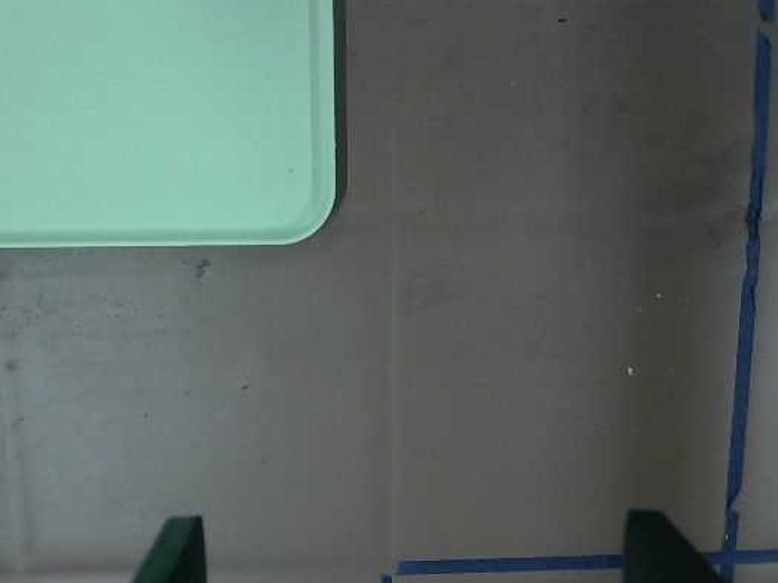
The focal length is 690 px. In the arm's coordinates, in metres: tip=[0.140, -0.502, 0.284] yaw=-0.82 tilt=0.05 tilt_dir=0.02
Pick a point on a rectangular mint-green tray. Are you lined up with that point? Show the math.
Rectangular mint-green tray: at (97, 85)
Going straight down, the gripper lands at: (366, 337)
Gap right in the image ~ -0.158 m
Gap up in the image ~ 0.160 m
Image right, in the arm's axes = (cos(yaw), sin(yaw)) = (cos(-0.82), sin(-0.82)) = (0.682, -0.731)
Image up, in the arm's axes = (-sin(yaw), cos(yaw)) = (0.731, 0.682)
Move = gap right * image right + gap up * image up = -0.158 * (0.682, -0.731) + 0.160 * (0.731, 0.682) = (0.009, 0.225) m
Goal = tip + move = (0.140, -0.502) + (0.009, 0.225) = (0.149, -0.277) m
Length of the move = sqrt(0.009**2 + 0.225**2) = 0.225 m
Lined up (within 0.02 m)? 0.225 >= 0.02, so no
